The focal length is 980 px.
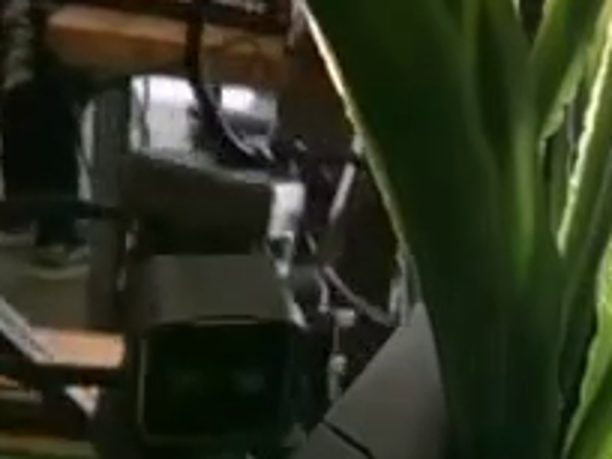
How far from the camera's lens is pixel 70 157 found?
1.861 metres

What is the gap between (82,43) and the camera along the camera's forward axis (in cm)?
165.3

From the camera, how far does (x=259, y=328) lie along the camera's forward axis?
0.914 ft

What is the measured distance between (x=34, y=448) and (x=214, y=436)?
0.489 m

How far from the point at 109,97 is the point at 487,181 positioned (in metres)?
1.775

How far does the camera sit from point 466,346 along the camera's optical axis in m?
0.076

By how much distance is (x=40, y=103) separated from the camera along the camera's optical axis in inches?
71.42

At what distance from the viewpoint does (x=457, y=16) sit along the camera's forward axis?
6.8 centimetres

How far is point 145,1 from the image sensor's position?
67.77 inches

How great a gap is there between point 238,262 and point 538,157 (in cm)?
23.6

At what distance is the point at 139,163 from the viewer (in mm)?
347

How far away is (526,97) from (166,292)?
0.737 ft

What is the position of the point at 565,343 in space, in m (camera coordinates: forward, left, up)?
(0.076, -0.021, -0.009)

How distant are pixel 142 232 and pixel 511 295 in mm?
275

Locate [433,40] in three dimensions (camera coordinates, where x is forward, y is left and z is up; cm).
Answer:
(6.8, -0.9, 1.3)

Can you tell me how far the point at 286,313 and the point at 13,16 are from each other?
62.09 inches

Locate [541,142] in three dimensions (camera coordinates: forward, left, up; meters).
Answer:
(0.074, -0.018, 0.007)

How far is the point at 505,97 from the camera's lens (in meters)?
0.072
